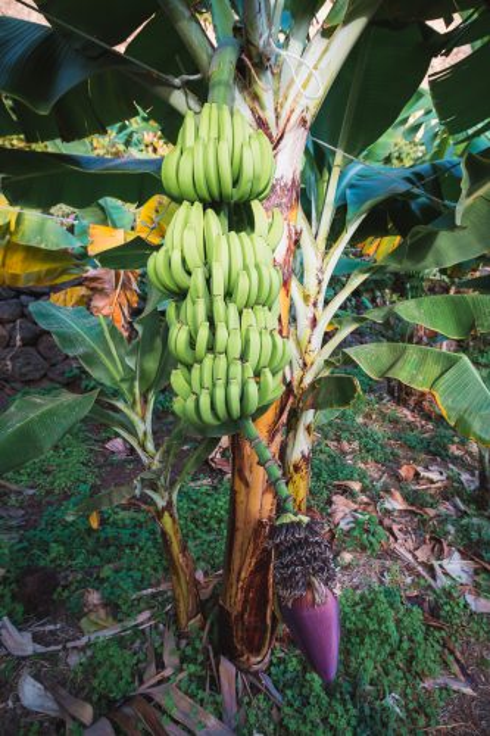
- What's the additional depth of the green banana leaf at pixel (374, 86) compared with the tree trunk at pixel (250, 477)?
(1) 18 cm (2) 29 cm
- 2
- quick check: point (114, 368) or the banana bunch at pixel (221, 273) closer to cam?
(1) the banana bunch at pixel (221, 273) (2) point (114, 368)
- 1
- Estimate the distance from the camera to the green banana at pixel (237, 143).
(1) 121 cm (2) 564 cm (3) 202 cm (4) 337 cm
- 1
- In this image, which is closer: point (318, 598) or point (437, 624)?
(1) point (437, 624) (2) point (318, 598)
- 2
